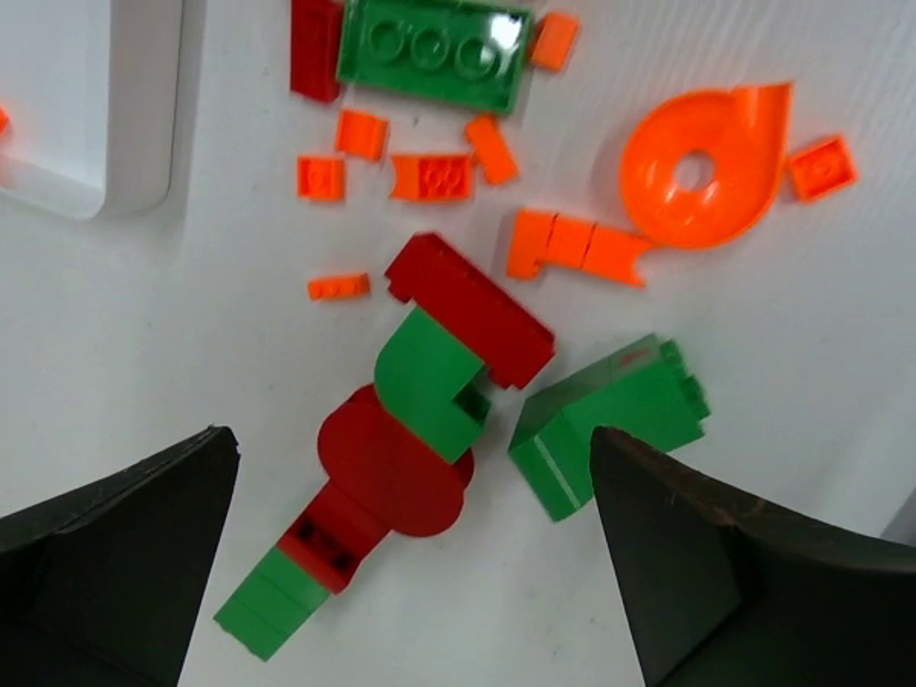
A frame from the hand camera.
Horizontal move in the image needed to bring the green brick at 435,49 to the small orange lego at 822,168: right.
If the robot picked up the small orange lego at 822,168, it would carry it to the red lego at 429,274 by moving it to the left in the frame.
In image terms, the vertical direction the red lego at 429,274 must move to reach the small orange lego at 822,168 is up.
Considering only the image's vertical axis, the way the red lego at 429,274 lies from the green brick at 435,49 is down.
